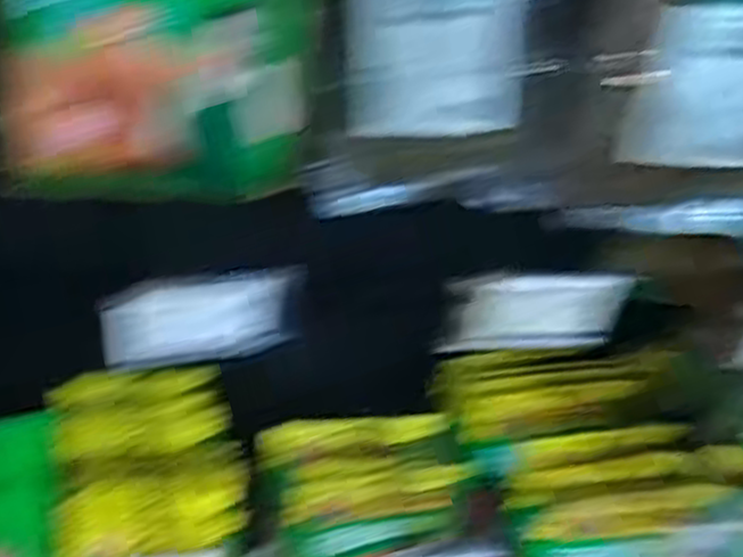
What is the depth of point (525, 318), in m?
0.450
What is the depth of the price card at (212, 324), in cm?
42.9
